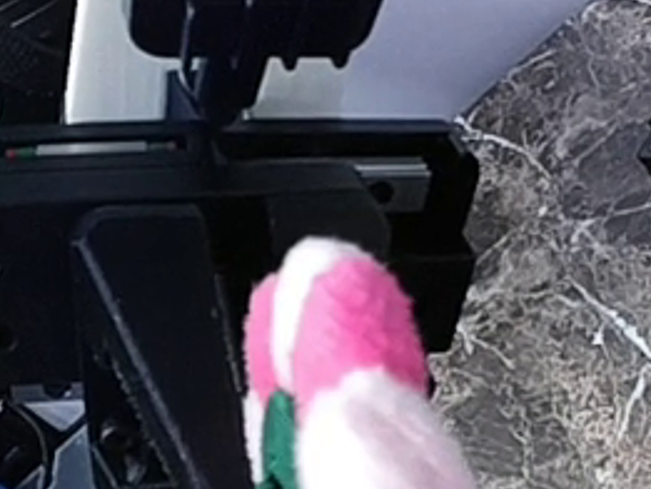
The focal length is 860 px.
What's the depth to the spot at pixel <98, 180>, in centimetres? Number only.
13.5
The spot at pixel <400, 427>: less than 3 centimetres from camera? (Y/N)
N.
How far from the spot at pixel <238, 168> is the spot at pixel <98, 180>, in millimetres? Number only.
24
